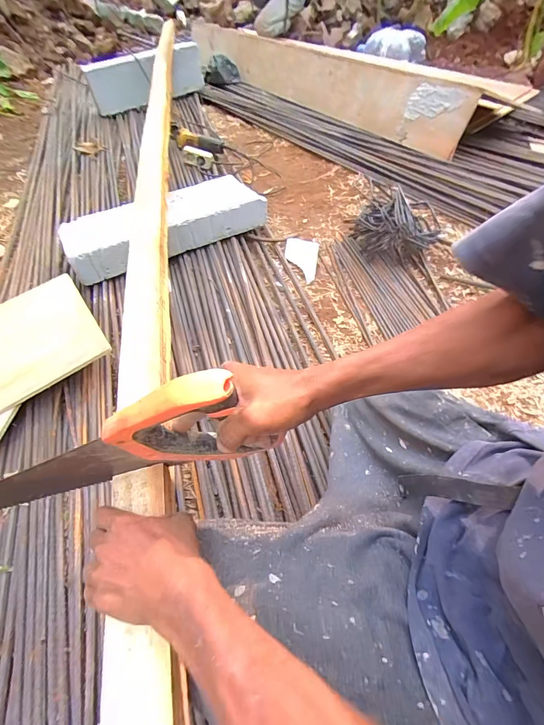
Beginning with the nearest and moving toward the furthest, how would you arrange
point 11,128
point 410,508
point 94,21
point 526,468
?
point 526,468 < point 410,508 < point 11,128 < point 94,21

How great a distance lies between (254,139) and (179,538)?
5.535ft

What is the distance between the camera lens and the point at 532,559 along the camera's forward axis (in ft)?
0.749

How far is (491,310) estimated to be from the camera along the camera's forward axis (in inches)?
11.62

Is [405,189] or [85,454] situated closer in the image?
[85,454]

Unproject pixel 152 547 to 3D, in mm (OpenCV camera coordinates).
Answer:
(-99, 153, 292)

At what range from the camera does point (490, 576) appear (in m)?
0.305

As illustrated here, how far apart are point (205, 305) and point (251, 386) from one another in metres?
0.670

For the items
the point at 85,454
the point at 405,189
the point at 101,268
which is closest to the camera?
the point at 85,454

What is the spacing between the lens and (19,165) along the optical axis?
140.4 centimetres

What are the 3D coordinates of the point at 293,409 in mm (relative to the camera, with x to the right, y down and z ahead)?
(18, 39, 289)

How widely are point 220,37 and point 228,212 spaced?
5.312ft

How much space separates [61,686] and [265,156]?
65.94 inches

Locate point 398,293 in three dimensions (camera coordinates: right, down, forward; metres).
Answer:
(0.345, -0.188, 0.964)

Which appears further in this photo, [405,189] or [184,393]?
[405,189]

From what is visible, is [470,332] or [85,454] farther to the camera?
[85,454]

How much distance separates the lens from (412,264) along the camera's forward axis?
101.7 centimetres

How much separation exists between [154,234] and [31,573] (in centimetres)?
78.6

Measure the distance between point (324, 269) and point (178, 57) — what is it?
54.93 inches

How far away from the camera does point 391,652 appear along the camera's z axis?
0.289 m

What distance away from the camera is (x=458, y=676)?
0.275m

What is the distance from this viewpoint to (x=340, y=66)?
1.449m

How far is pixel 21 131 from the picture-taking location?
149.4 centimetres
